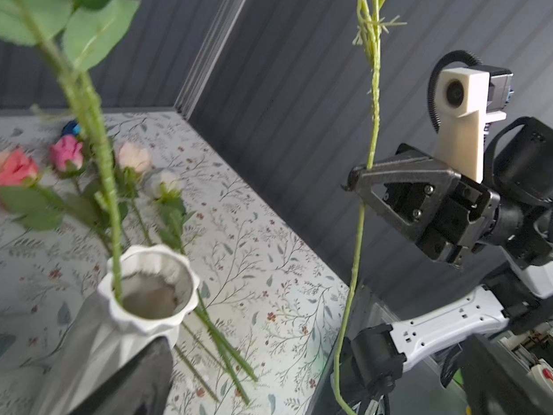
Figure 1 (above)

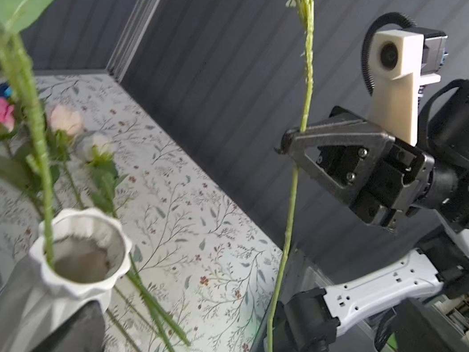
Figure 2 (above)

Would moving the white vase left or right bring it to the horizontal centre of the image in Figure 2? Right.
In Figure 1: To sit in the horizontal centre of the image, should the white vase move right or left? Right.
